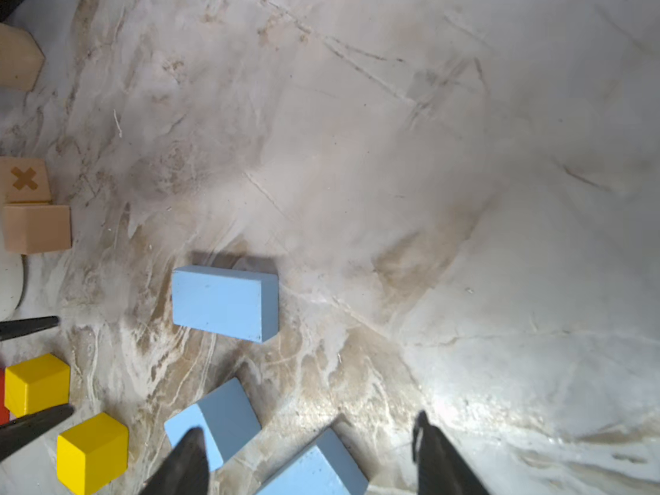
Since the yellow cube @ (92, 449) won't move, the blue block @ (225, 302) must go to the left in the image to meet it.
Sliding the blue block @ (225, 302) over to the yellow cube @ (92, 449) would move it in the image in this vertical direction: down.
